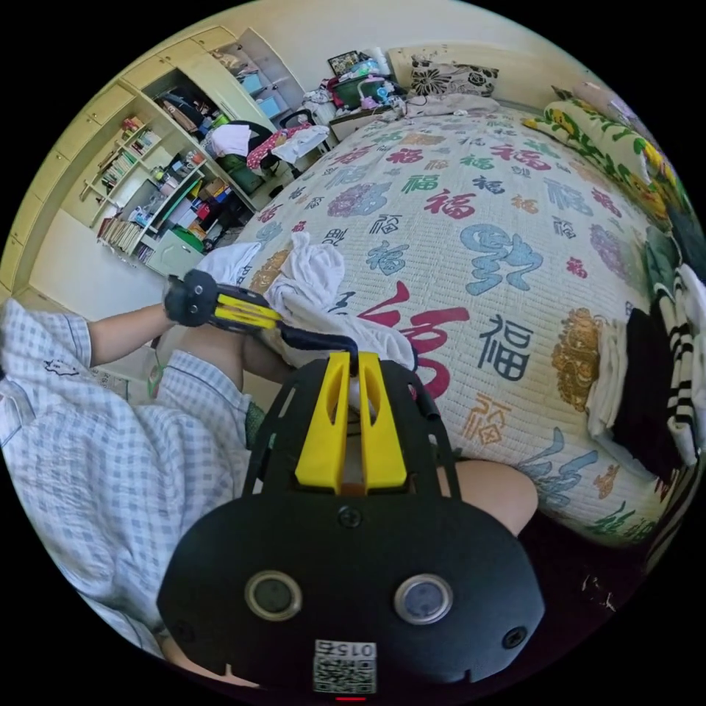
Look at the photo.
How far off is pixel column 204, row 220 from whoever took this picture? Tell me briefly.
Answer: The depth of pixel column 204, row 220 is 155.7 centimeters.
Pixel column 455, row 512 is how far from the camera? Answer in a sentence.
Answer: From the viewpoint of this photo, pixel column 455, row 512 is 4.4 centimeters away.
Compute the norm of the vector from pixel column 442, row 400 to pixel column 204, row 220. Answer in a sentence.
Answer: The direct distance between pixel column 442, row 400 and pixel column 204, row 220 works out to 262.4 centimeters.
Which object, pixel column 509, row 312 or pixel column 269, row 262, has more distance to the camera? Answer in a sentence.
Answer: Checking pixel column 509, row 312 against pixel column 269, row 262, the farther from the camera turns out to be pixel column 269, row 262.
I'd like the distance from the camera to pixel column 442, row 400. Answer in a sentence.
Answer: The range from the camera to pixel column 442, row 400 is 24.7 centimeters.
In terms of depth, which comes first from the camera: pixel column 235, row 262 or pixel column 186, row 400? Answer in a sentence.
Answer: Between pixel column 235, row 262 and pixel column 186, row 400, the one more in the foreground is pixel column 186, row 400.
So how far is pixel column 455, row 512 from pixel column 269, row 262? Answer in a sentence.
Answer: The 3D distance between pixel column 455, row 512 and pixel column 269, row 262 comes to 58.0 centimeters.
